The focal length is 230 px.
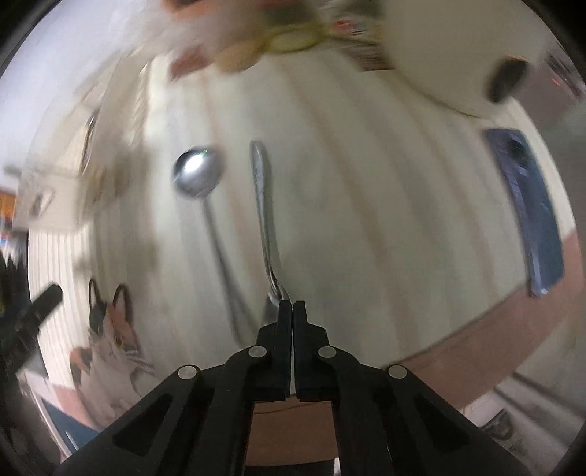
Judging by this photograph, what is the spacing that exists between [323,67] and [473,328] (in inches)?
10.12

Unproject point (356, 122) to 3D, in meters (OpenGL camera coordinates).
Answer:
(0.050, 0.098, -0.151)

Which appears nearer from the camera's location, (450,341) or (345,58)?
(450,341)

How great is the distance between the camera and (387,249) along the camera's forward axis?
0.138m

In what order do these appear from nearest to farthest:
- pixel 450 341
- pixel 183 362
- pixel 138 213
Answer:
pixel 450 341 → pixel 183 362 → pixel 138 213

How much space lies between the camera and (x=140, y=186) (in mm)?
183

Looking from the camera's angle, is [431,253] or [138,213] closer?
[431,253]

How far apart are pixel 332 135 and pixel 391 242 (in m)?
0.090

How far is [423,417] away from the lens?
0.046 meters

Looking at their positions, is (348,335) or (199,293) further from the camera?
(199,293)

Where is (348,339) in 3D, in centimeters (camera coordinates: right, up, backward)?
(3.7, -5.9, -13.6)

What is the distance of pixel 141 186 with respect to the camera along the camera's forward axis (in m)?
0.183

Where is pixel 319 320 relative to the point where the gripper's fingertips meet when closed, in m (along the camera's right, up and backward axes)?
(0.017, -0.010, -0.012)

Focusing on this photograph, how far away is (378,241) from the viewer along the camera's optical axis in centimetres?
13.9

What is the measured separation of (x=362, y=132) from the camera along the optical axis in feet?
0.490

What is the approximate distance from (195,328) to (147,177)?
152 millimetres

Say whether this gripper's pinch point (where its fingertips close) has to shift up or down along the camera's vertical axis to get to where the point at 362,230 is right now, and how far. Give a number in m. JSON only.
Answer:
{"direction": "up", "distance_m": 0.049}

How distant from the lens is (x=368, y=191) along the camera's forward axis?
144mm

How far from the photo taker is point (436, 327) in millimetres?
125

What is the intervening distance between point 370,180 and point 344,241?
4.7 cm

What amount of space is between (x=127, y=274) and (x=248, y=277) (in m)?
0.132

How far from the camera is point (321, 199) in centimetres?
14.9

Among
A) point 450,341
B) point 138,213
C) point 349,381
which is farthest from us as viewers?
point 138,213

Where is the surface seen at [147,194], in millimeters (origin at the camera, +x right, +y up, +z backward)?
(-138, 52, -180)

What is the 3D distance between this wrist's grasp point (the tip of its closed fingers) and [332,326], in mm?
30

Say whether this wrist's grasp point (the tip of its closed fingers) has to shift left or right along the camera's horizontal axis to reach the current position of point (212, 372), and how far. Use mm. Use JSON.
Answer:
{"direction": "left", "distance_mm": 29}

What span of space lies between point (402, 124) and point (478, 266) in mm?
123
